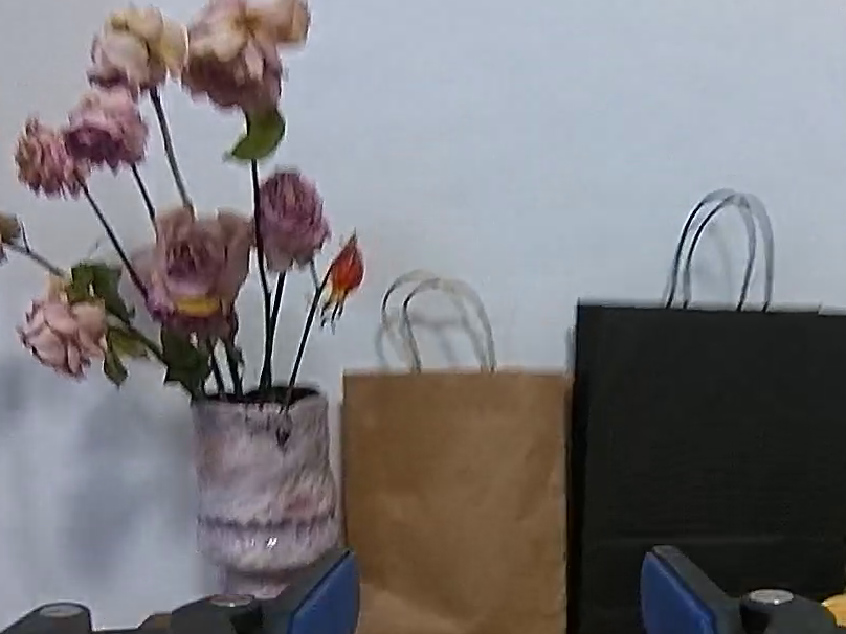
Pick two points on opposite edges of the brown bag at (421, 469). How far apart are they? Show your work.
True span ≈ 20.4 cm
Edge pixels: (344, 468), (565, 471)
Span in pixels = √((565 - 344)² + (471 - 468)²) = 221 px
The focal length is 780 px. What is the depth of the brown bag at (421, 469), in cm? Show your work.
Distance from the camera = focal length · true span / span in pixels = 780 · 20.4 / 221 = 72.0 cm
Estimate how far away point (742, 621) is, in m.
0.108
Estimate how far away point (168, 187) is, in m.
0.710
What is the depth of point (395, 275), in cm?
73.5
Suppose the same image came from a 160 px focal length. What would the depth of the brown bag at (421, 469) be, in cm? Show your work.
Distance from the camera = focal length · true span / span in pixels = 160 · 20.4 / 221 = 14.8 cm
